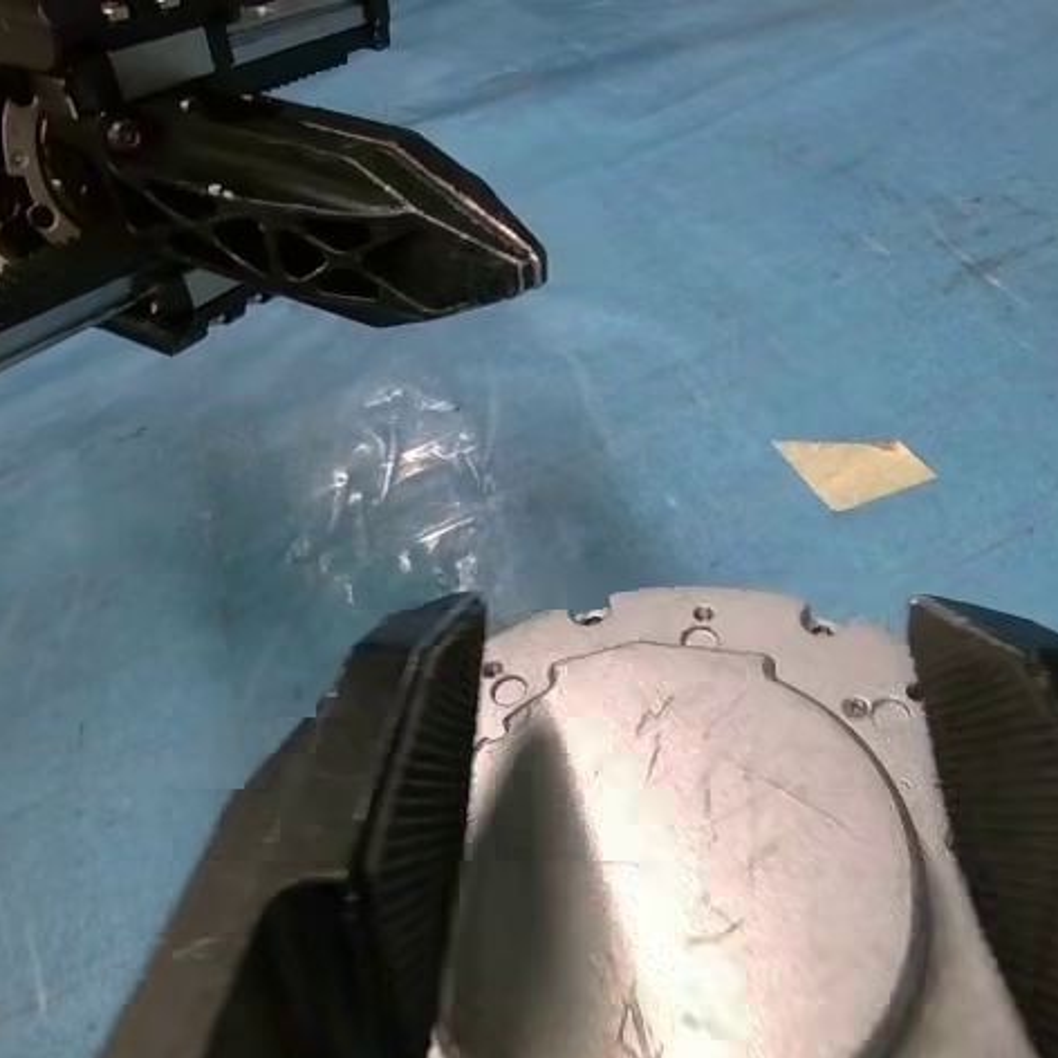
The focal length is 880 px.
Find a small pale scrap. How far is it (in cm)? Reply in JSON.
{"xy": [843, 471], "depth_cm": 20.1}
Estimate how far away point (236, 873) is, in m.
0.061
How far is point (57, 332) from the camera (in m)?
0.144
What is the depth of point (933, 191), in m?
0.280
